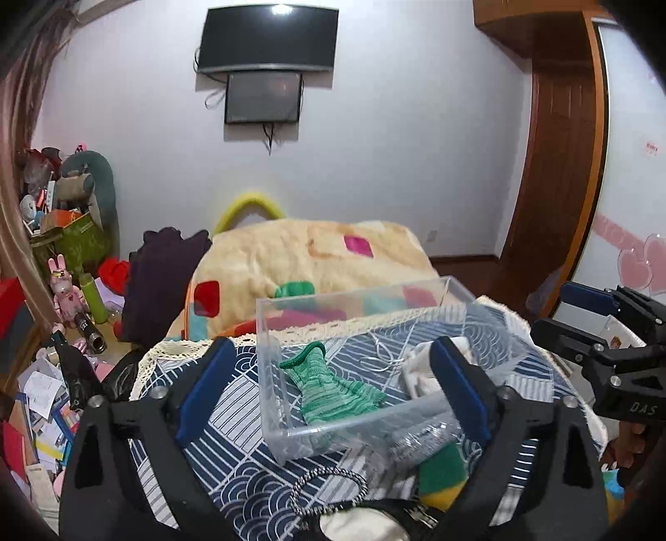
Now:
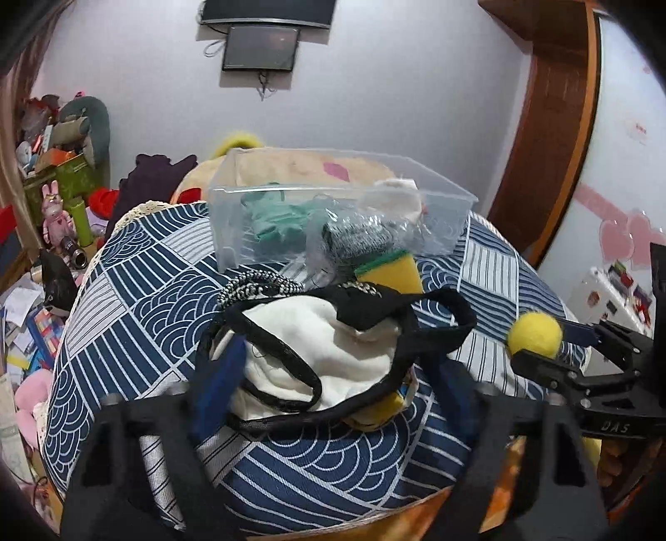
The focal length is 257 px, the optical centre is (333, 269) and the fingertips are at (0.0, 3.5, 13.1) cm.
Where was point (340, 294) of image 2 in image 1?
[411, 525]
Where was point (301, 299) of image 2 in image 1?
[374, 516]
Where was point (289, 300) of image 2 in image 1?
[365, 521]
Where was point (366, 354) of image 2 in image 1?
out of view
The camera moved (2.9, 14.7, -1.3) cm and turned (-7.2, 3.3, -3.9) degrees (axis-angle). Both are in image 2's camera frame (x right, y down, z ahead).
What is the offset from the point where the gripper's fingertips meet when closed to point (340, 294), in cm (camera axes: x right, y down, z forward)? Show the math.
In image 1: (411, 525)
Lens distortion: too large to triangulate
Depth ≈ 13.3 cm
Right of the camera = (x - centre x) · depth / focal length = (340 - 333) · 13.3 / 257 = 0.4 cm
Down from the camera = (y - centre y) · depth / focal length = (294 - 269) · 13.3 / 257 = 1.3 cm
Offset = (right, down, depth) - fingertips = (0.4, 1.3, 13.3) - (0.0, 3.5, 13.1) = (0.4, -2.2, 0.2) cm
Would closing now pinch that exact spot? no
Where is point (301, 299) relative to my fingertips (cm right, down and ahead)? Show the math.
In image 1: (374, 516)
Lens distortion: too large to triangulate
Depth ≈ 14.6 cm
Right of the camera = (x - centre x) · depth / focal length = (301 - 333) · 14.6 / 257 = -1.8 cm
Down from the camera = (y - centre y) · depth / focal length = (299 - 269) · 14.6 / 257 = 1.7 cm
Offset = (right, down, depth) - fingertips = (-1.8, 1.7, 14.6) - (0.0, 3.5, 13.1) = (-1.8, -1.8, 1.5) cm
Would closing now pinch that exact spot? no
